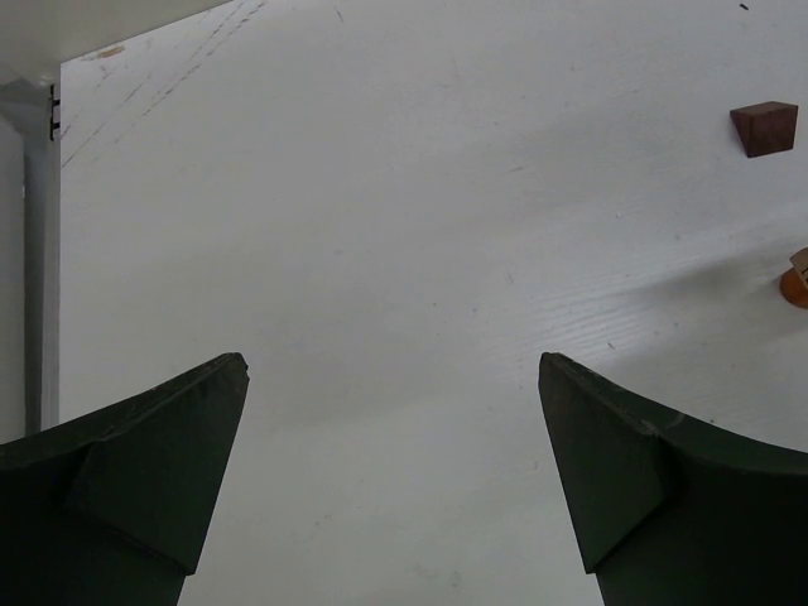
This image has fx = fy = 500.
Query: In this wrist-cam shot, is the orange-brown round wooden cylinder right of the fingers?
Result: Yes.
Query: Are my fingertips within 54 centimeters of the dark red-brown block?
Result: Yes.
